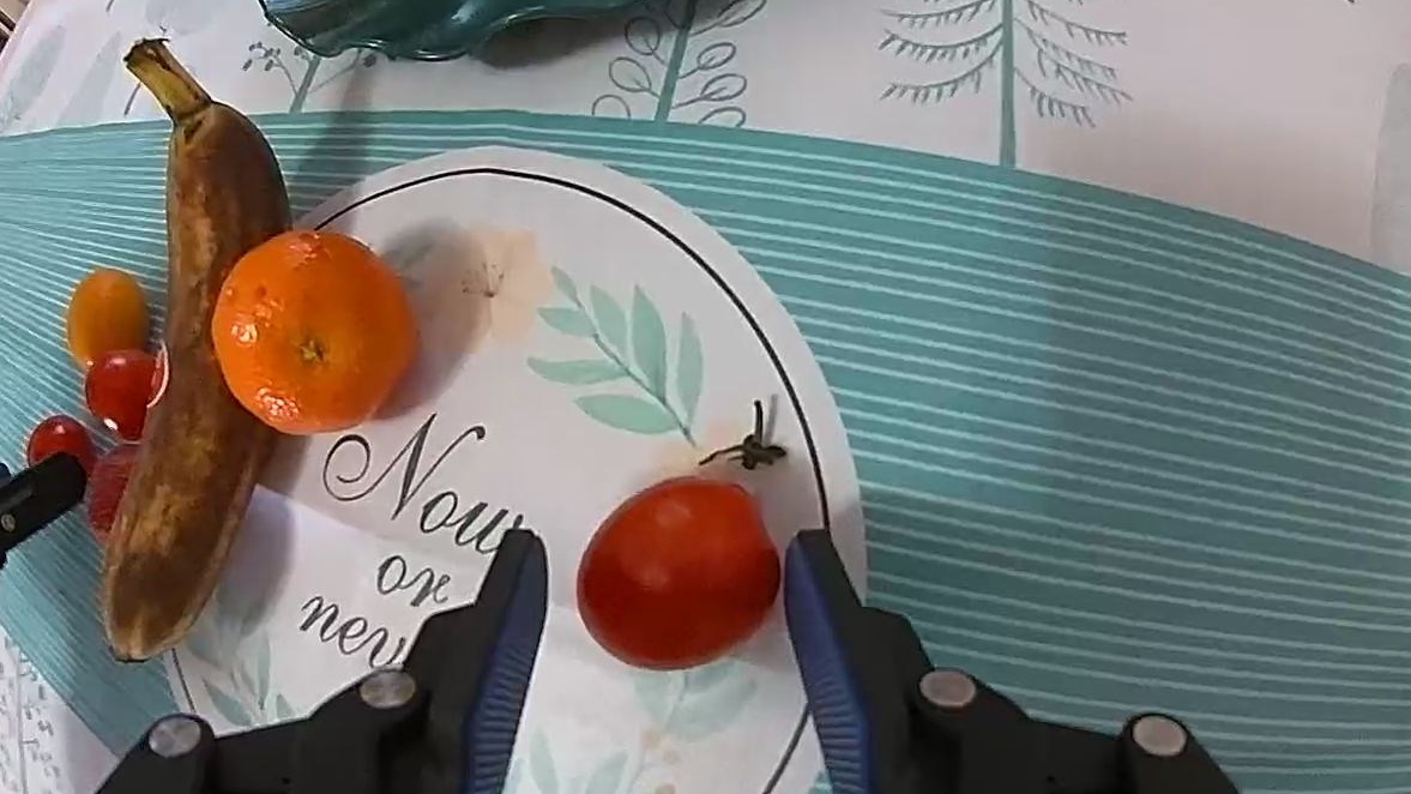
how far away is the tabletop at x=1143, y=373 from the camera in this shot
127 millimeters

Looking at the big tomato at x=677, y=571, how wide is it?
37 millimeters

